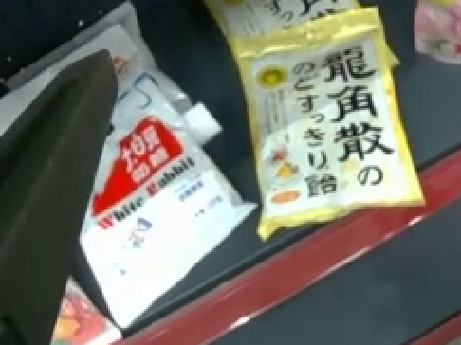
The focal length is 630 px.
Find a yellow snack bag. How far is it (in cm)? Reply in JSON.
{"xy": [329, 141], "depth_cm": 50.3}
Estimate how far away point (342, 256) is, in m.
0.52
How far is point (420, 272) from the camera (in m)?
0.86
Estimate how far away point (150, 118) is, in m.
0.51
